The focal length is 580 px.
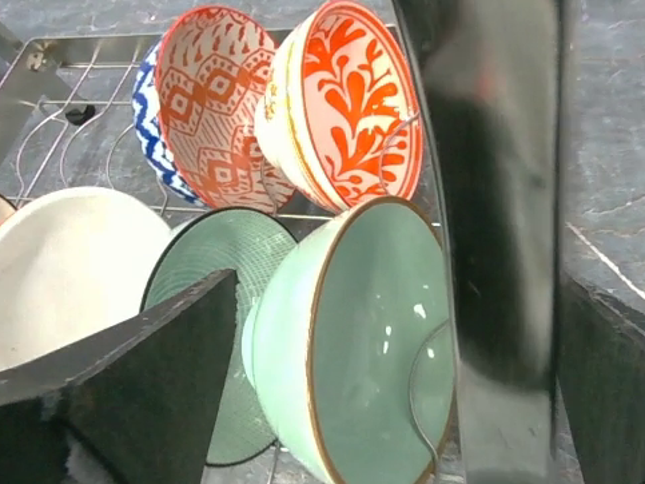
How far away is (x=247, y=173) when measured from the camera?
323 mm

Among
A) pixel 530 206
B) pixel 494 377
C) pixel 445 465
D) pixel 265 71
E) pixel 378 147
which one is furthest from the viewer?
pixel 265 71

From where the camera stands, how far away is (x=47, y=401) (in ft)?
0.246

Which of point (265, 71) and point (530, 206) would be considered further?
point (265, 71)

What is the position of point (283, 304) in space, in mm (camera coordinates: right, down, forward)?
(-12, 21, 204)

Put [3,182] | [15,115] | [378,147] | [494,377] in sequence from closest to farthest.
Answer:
[494,377]
[378,147]
[3,182]
[15,115]

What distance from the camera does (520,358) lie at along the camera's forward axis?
11.1cm

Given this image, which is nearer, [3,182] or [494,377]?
[494,377]

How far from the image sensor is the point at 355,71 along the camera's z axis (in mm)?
306

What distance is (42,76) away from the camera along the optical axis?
0.556 metres

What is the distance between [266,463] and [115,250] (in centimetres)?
13.8

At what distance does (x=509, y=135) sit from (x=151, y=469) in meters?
0.081

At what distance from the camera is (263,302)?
8.64 inches

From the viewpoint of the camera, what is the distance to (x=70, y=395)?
8.0 cm

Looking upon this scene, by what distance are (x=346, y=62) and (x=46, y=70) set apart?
1.225 ft

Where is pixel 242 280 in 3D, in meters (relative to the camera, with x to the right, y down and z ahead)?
(-0.035, 0.017, 0.271)

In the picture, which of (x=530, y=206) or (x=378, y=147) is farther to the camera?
(x=378, y=147)

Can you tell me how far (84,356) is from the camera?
9.5 cm

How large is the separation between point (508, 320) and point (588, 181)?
271mm

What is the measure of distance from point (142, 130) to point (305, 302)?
148 millimetres

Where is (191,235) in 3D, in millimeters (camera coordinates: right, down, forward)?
(-54, -3, 253)

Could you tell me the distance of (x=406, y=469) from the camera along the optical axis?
0.241m
